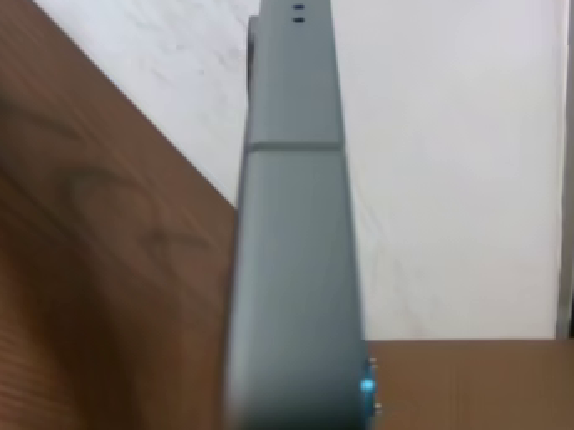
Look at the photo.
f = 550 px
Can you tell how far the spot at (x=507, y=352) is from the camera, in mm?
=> about 958 mm
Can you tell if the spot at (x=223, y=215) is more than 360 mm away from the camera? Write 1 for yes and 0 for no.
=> 1
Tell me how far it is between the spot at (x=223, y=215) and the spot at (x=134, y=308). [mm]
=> about 189 mm
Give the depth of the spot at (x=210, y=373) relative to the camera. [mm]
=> about 589 mm
